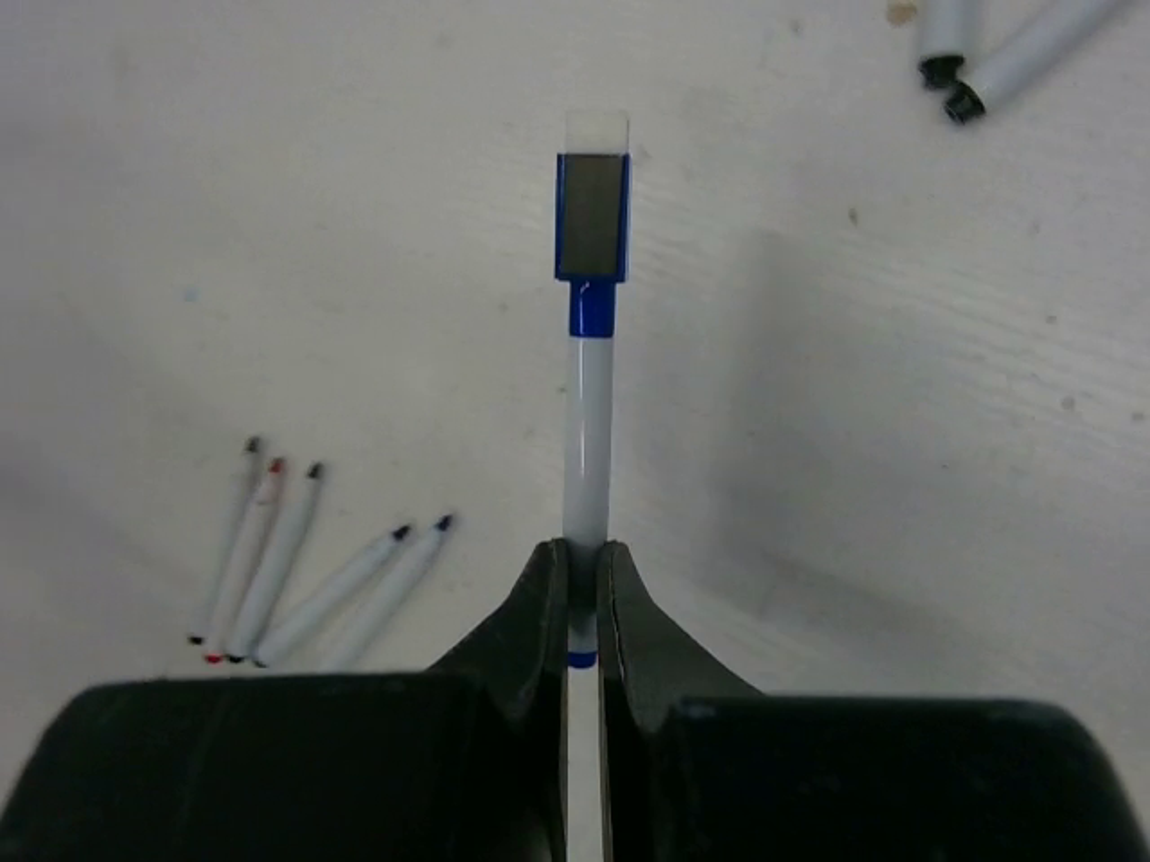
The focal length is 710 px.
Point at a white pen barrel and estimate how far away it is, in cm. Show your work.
Location: (593, 354)
Opposite edges: (580, 652), (592, 338)
Size in pixels = √((592 - 580)² + (652 - 338)²) = 314 px
Actual size ≈ 6.0 cm
Distance from the camera = focal length × actual size / size in pixels = 710 × 6.0 / 314 = 13.6 cm
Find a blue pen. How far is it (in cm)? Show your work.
Location: (593, 180)
Opposite edges: (577, 667), (595, 112)
Size in pixels = √((595 - 577)² + (667 - 112)²) = 555 px
Actual size ≈ 10.2 cm
Distance from the camera = focal length × actual size / size in pixels = 710 × 10.2 / 555 = 13.0 cm
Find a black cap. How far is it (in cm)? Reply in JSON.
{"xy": [964, 106], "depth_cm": 15.6}
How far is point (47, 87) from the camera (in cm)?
28.3
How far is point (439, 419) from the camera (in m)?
0.225
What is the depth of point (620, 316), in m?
0.199
